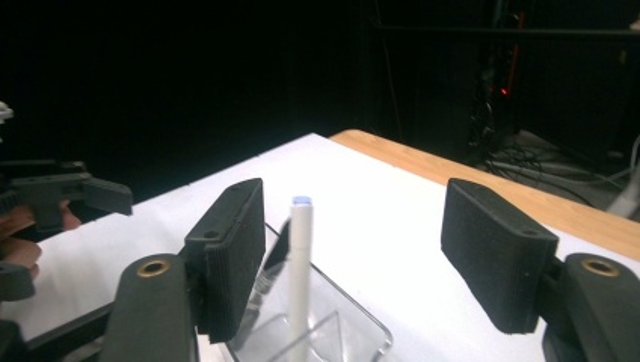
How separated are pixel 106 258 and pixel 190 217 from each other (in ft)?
0.336

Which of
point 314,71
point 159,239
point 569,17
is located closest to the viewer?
point 159,239

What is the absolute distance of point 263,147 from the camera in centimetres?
101.5

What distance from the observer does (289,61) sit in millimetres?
1019

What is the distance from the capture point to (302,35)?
1.043m

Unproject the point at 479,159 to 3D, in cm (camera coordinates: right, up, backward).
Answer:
(88.1, 12.6, -179.6)

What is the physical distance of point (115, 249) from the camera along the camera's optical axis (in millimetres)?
384

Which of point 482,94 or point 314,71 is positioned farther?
point 482,94

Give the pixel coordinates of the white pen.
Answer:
(299, 272)

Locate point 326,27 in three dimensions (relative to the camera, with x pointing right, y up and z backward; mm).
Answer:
(26, 528, -1118)

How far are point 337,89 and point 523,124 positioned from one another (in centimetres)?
120.8

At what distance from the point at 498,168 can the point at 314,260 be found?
5.814 ft

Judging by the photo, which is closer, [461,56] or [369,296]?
[369,296]

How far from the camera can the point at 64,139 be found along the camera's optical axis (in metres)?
0.661

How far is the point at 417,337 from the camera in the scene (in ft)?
0.846

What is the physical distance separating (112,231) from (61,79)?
42.1cm

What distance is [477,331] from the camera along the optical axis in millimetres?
257

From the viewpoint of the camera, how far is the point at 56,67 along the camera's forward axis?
0.628 m
